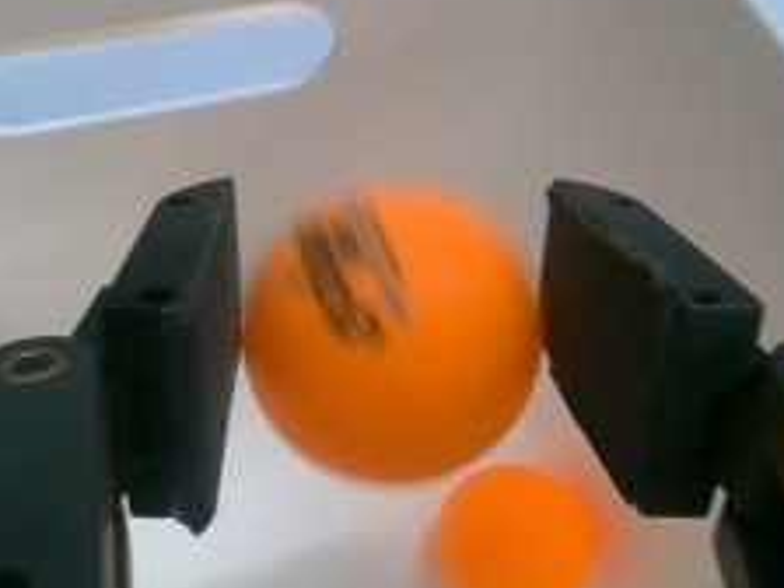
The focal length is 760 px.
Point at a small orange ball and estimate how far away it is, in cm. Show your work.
Position in the image: (516, 540)
Endpoints: (443, 511), (590, 577)
Span in pixels = sqrt((590 - 443)^2 + (577 - 511)^2) = 161 px
Actual span ≈ 4.0 cm
Depth = focal length * actual span / span in pixels = 760 * 4.0 / 161 = 18.9 cm
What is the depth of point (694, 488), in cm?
9.0
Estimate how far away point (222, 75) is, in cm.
28.9
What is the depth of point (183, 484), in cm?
8.9
